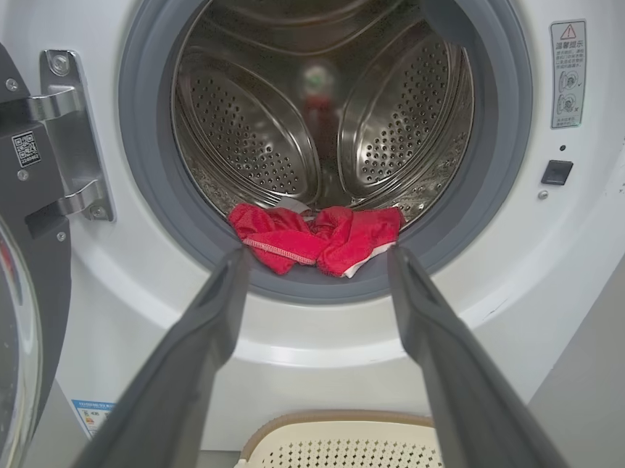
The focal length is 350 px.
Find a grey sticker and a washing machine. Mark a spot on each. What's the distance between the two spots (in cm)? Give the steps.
Grey sticker: pixel (567, 32), depth ≈ 25.1 cm
Washing machine: pixel (148, 85), depth ≈ 26.3 cm
Difference in the image plane ≈ 31.4 cm
Depth difference = 26.3 - 25.1 = 1.2 cm
Straight-line distance = sqrt(difference in the image plane^2 + depth difference^2) = sqrt(31.4^2 + 1.2^2) = 31.4 cm
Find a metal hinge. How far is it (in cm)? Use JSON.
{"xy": [58, 110], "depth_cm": 24.7}
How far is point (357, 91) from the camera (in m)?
0.60
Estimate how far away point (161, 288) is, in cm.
36.2
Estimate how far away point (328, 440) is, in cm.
45.7
